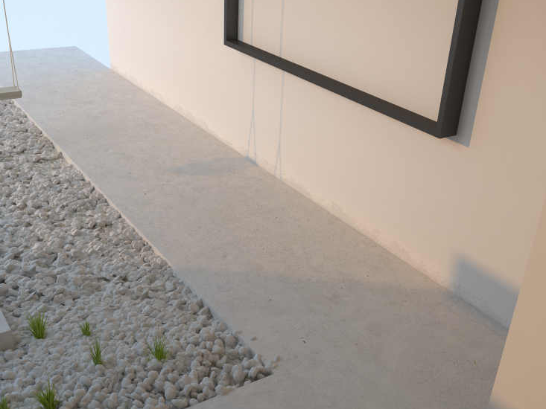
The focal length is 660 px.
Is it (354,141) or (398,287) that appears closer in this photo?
(398,287)

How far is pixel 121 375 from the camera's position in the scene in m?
2.54

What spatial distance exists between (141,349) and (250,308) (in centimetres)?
55

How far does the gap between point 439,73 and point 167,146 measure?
92.7 inches

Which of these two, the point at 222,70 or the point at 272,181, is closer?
the point at 272,181

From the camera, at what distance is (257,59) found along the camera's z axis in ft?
14.0

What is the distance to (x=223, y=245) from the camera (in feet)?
11.5

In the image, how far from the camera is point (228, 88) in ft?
15.3

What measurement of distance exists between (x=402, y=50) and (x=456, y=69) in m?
0.40

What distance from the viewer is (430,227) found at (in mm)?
3222

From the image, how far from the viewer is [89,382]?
2478mm

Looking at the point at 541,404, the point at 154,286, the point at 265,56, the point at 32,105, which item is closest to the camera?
the point at 541,404

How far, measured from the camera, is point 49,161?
4553mm

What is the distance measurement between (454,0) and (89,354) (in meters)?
2.11

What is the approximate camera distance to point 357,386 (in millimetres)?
2533

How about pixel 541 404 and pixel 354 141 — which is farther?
pixel 354 141

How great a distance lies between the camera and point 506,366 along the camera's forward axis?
1.89 metres

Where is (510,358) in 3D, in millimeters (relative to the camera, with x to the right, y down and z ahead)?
(689, 448, 1875)

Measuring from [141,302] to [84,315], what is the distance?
0.87ft

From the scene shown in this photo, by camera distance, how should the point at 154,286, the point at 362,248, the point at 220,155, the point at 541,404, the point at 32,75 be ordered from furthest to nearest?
the point at 32,75, the point at 220,155, the point at 362,248, the point at 154,286, the point at 541,404

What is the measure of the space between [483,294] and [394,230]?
623 millimetres

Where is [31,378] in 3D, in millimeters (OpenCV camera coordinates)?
(-935, 674, 2519)

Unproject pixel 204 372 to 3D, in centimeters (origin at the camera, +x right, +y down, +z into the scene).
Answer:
(-27, 67, 260)
